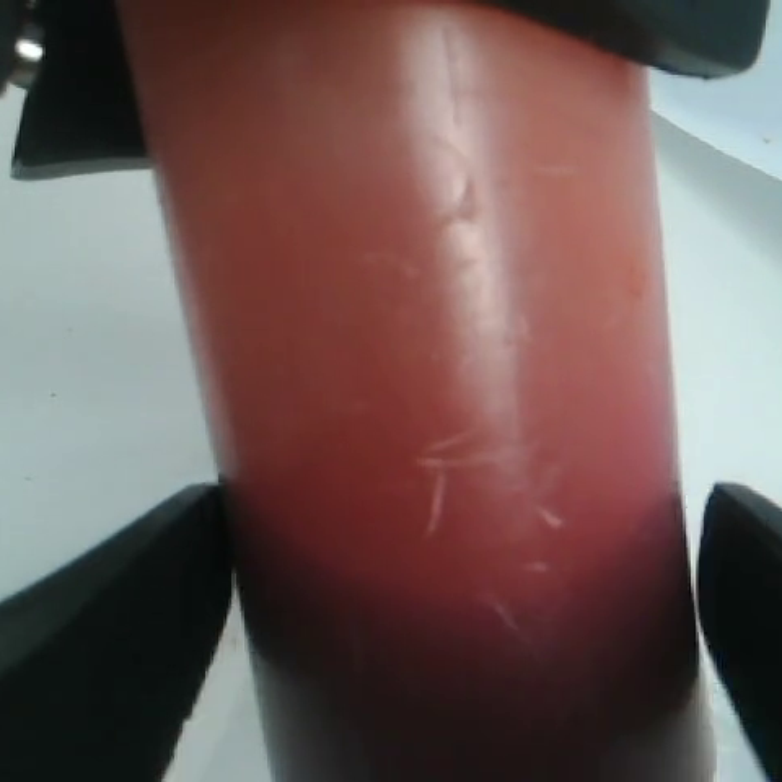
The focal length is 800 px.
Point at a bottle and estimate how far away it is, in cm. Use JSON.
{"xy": [439, 375], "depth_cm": 8.7}
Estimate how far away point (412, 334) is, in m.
0.09
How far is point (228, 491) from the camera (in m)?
0.10
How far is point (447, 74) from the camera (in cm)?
8.2
